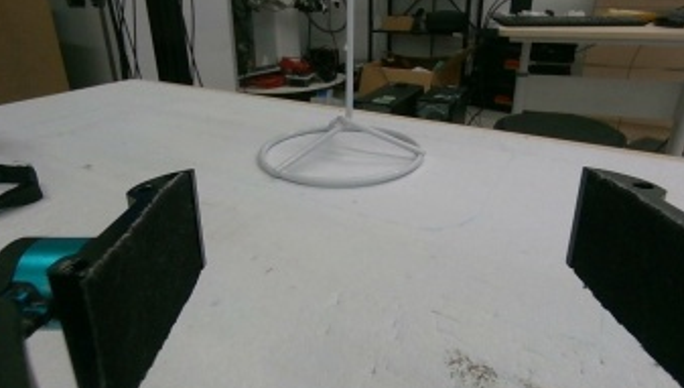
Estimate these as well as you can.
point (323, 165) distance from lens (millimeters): 356
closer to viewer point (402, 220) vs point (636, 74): point (402, 220)
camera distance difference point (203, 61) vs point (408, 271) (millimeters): 2380
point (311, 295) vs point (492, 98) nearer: point (311, 295)
